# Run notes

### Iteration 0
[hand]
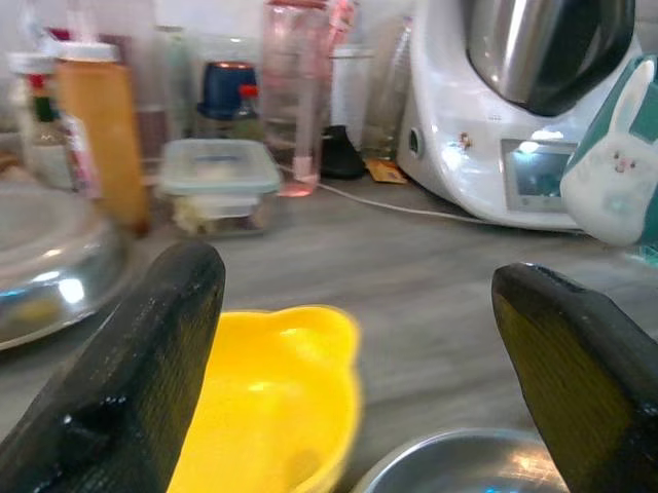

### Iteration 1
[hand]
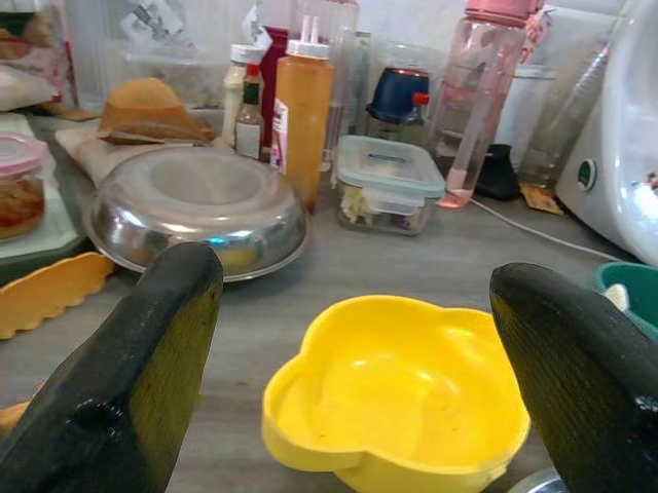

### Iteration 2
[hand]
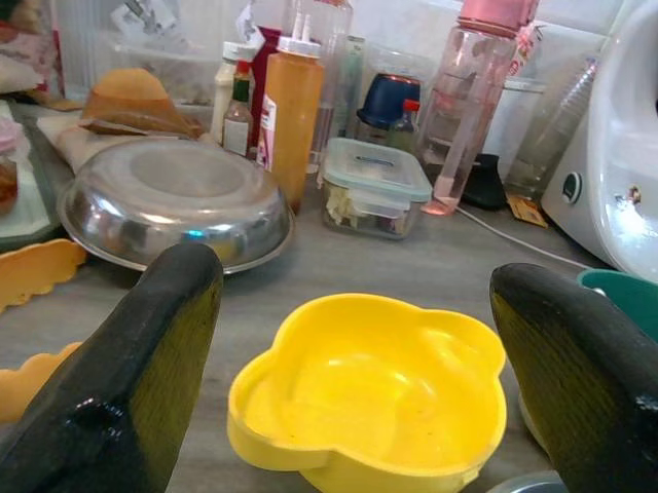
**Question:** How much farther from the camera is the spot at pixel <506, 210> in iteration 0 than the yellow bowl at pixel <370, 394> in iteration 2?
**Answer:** 22.6 cm

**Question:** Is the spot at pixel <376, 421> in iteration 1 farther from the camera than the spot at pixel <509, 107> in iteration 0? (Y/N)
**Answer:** N

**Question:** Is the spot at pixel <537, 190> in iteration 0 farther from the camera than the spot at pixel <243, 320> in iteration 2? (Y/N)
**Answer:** Y

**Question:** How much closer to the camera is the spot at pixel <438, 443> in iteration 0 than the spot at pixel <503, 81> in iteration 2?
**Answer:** 28.4 cm

